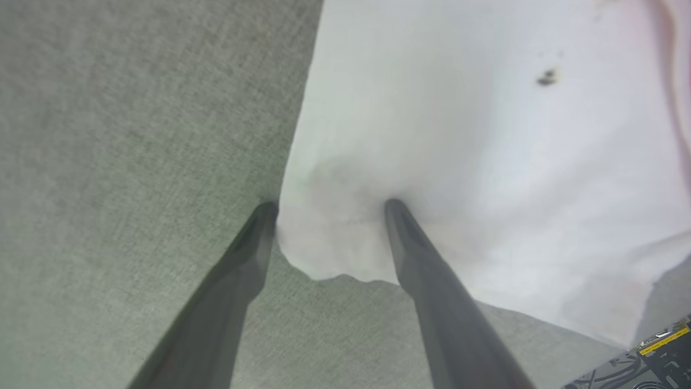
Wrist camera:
depth of the point at (240, 279)
Report lengths in metres.
0.074 meters
Let me know the depth of the point at (154, 170). Report lengths in metres.
0.083 meters
So how far is the point at (190, 248) from the point at (240, 279)? Report lengths in metres.
0.038 meters
Tell me the distance from the camera to the point at (110, 312). Report lengths in metres.
0.122 meters
Estimate how far the point at (110, 312) lies from the point at (154, 170) in the physical scene. Report lengths in metres.
0.086 meters
Could you check if the point at (185, 63) is closer to the camera than 0.05 meters?
no
Tell me the distance from the viewpoint to the point at (265, 213). Report lengths in metres.
0.092 meters
